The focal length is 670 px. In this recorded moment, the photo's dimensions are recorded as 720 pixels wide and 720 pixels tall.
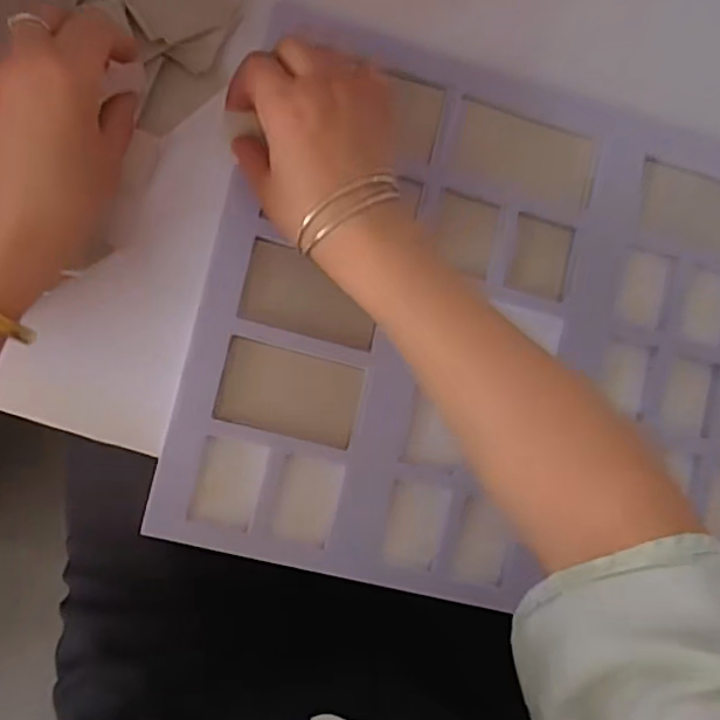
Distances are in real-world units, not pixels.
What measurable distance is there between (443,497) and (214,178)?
0.828ft

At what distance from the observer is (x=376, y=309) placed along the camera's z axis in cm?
35.2

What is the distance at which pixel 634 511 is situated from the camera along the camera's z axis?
292 mm

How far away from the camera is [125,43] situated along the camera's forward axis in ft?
1.122

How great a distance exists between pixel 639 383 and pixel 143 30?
393 millimetres

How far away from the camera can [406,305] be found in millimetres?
346

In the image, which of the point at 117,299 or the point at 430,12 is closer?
the point at 117,299

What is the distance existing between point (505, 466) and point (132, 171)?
0.292 metres

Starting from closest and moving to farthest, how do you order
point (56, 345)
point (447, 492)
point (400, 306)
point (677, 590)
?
point (677, 590), point (400, 306), point (56, 345), point (447, 492)

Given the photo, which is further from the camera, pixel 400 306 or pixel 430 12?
pixel 430 12

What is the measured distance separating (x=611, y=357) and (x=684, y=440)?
80mm

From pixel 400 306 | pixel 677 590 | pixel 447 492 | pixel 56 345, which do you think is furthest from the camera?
pixel 447 492

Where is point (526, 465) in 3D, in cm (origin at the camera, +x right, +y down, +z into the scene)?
(7.8, 5.1, 31.9)

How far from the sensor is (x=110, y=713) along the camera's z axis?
0.413 meters

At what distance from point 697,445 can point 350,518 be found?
251mm

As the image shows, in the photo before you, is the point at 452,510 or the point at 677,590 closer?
the point at 677,590

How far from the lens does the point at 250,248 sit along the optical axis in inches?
17.01

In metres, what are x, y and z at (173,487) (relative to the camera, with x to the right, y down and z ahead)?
(-0.117, 0.081, 0.408)

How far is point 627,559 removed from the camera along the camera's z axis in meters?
0.289

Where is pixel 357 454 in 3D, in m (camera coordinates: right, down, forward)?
(-0.003, 0.062, 0.434)

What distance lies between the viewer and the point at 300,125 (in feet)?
1.149

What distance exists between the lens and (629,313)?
48.0 cm

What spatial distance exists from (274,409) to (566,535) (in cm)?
19.6
